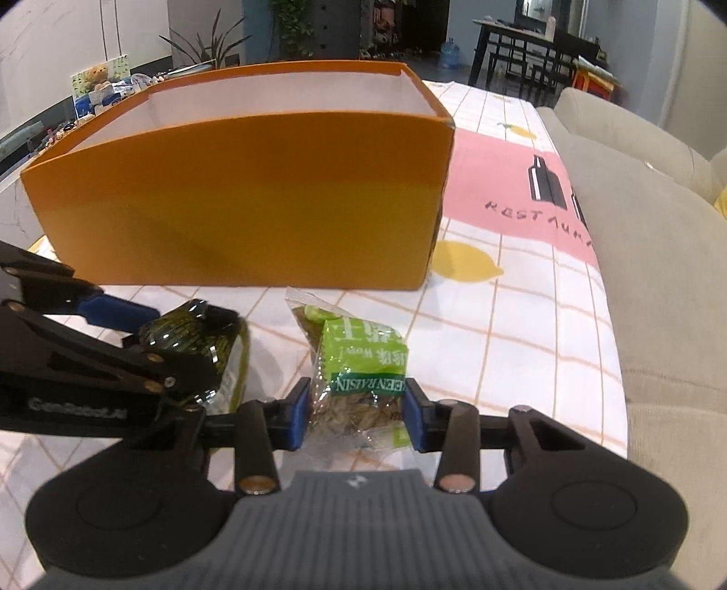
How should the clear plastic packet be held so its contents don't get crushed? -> Gently, with a light squeeze.
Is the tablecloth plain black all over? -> No, it's mostly white with lines and printed pictures.
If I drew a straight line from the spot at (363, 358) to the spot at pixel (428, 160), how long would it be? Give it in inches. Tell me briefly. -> approx 3.9 inches
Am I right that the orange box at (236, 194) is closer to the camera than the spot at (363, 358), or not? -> no
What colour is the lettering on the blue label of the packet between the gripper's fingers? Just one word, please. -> Green-labelled
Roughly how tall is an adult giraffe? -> About five metres.
